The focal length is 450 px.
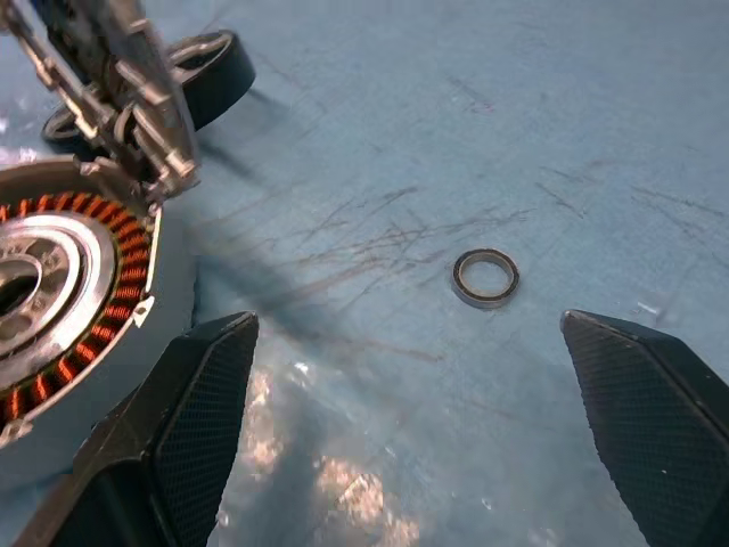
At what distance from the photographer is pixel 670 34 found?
20.8cm

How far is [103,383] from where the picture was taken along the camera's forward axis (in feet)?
0.353

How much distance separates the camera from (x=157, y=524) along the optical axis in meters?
0.060

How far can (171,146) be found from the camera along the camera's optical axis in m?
0.097

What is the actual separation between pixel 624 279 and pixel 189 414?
135 millimetres

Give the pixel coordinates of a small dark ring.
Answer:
[486,278]

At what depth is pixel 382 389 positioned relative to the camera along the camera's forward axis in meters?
0.129

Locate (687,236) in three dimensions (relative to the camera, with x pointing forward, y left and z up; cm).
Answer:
(14.9, -11.0, 1.3)

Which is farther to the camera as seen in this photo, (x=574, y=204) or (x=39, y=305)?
(x=574, y=204)

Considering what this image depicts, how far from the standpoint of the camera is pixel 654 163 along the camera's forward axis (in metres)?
0.167

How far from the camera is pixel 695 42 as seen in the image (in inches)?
8.01

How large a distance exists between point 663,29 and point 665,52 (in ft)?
0.064

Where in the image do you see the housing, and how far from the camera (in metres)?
[57, 274], 0.129 metres

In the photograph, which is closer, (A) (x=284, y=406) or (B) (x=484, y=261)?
(A) (x=284, y=406)

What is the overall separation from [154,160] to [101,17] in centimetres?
3.2

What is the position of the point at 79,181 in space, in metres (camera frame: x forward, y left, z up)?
(0.149, 0.093, 0.031)

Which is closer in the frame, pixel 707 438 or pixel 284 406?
pixel 707 438

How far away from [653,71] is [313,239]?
0.552 ft

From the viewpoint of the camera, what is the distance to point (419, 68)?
0.694ft
